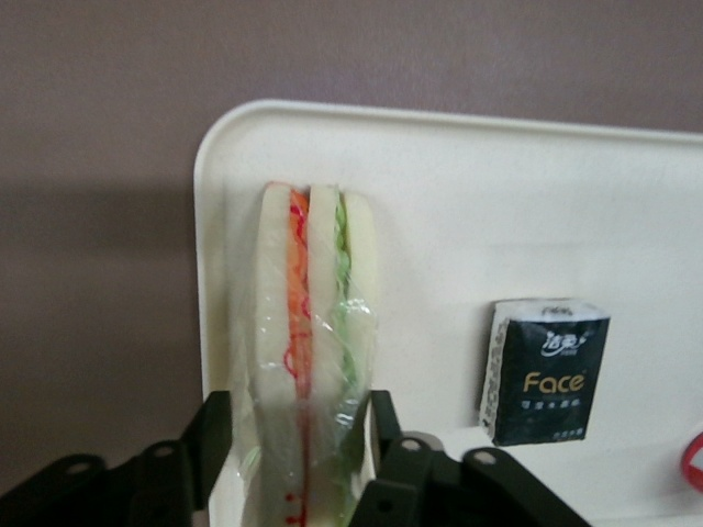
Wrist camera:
Tell me the width of the black pack in the real world.
Answer: 2 inches.
Let me know the length of the black pack.
Answer: 3 inches.
how far away is the tray from the camera in this shot
Answer: 9 inches.
Which one is farther, camera-wise: the black pack or the sandwich?
Answer: The black pack.
